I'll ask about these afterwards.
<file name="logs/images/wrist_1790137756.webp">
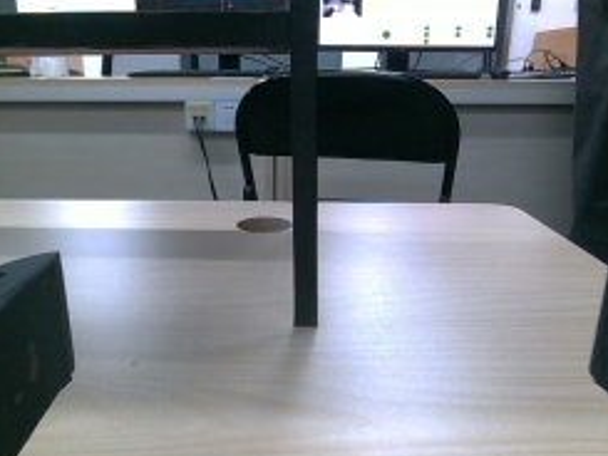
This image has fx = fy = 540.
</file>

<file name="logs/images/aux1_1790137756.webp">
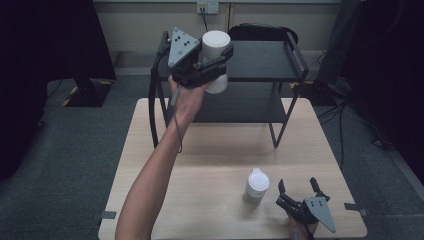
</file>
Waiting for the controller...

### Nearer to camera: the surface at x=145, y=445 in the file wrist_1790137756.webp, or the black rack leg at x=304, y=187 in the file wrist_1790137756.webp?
the surface at x=145, y=445 in the file wrist_1790137756.webp

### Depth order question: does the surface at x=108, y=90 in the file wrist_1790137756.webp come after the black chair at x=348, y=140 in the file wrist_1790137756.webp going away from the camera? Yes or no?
yes

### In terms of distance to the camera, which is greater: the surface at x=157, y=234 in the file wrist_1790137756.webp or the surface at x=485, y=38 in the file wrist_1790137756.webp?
the surface at x=485, y=38 in the file wrist_1790137756.webp

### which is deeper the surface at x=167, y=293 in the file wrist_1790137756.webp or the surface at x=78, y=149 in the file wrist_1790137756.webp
the surface at x=78, y=149 in the file wrist_1790137756.webp

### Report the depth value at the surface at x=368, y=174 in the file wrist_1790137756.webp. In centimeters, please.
144.2cm

